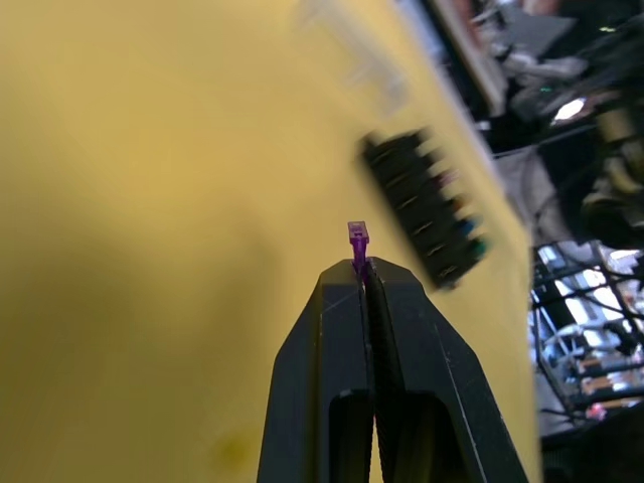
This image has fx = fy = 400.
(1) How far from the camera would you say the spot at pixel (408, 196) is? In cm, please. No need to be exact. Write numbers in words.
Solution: twenty-four centimetres
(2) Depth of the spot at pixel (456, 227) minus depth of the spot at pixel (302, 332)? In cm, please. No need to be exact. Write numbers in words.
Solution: seventeen centimetres
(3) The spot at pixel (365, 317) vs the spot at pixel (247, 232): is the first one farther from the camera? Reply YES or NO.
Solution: NO
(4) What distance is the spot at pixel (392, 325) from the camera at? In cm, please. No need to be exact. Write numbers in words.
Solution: seven centimetres
